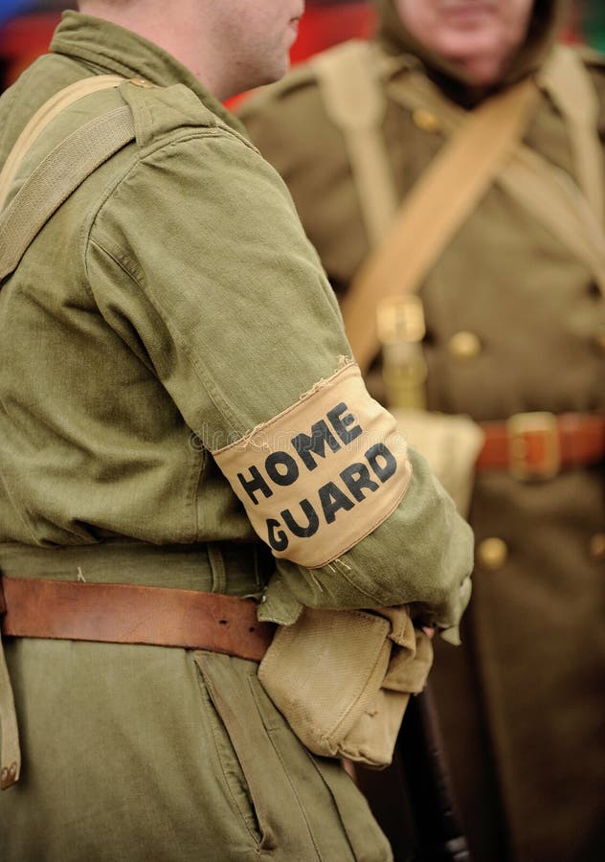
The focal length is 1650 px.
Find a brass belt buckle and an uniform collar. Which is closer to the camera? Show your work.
Brass belt buckle: pixel (533, 445), depth ≈ 171.3 cm
Uniform collar: pixel (127, 56), depth ≈ 110.2 cm
Comparison: 110.2 < 171.3
Closer: uniform collar
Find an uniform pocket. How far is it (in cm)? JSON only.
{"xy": [230, 761], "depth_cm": 106.6}
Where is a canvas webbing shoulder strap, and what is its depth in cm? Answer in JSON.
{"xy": [436, 211], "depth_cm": 172.7}
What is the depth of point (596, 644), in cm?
175.2
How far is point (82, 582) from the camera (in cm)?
109.4
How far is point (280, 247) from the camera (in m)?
1.022
